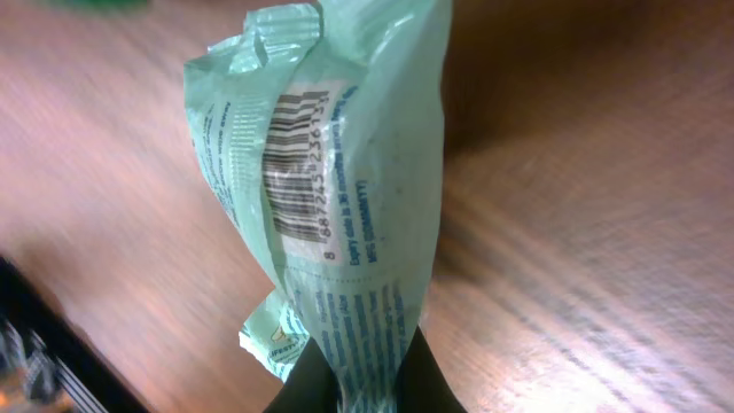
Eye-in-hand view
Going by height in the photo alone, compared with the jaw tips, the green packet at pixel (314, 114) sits higher.
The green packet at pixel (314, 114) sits 6.0 centimetres from the gripper's fingertips.
